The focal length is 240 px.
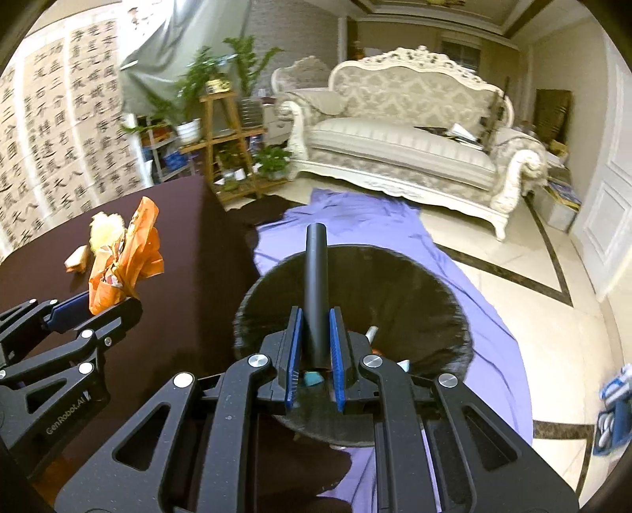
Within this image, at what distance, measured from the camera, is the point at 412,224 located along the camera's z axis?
1.347 metres

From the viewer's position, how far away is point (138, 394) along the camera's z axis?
0.120 meters

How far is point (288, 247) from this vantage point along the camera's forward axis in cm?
121.0

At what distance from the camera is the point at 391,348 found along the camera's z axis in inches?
14.02

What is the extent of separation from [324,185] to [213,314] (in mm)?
1637

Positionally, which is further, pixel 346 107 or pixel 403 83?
pixel 346 107

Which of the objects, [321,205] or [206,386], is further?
[321,205]

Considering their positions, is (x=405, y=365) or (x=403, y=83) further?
(x=403, y=83)

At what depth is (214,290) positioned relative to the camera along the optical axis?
24.7 cm

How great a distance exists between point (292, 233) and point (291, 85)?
243.8 centimetres

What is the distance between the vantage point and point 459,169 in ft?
3.833

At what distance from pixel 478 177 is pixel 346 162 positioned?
33.76 inches

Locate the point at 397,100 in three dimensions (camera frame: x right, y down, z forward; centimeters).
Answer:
(64.2, -125.3, 160.4)

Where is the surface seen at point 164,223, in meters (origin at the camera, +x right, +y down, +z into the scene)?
(-0.211, -0.045, 0.287)

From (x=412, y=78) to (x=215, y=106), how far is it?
4.990ft

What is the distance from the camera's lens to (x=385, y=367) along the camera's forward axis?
0.244ft

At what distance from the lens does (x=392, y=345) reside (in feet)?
1.166

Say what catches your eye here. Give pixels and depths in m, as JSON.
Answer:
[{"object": "black-lined trash bin", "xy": [395, 268], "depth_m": 0.341}, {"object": "black tube", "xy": [316, 284], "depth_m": 0.132}]
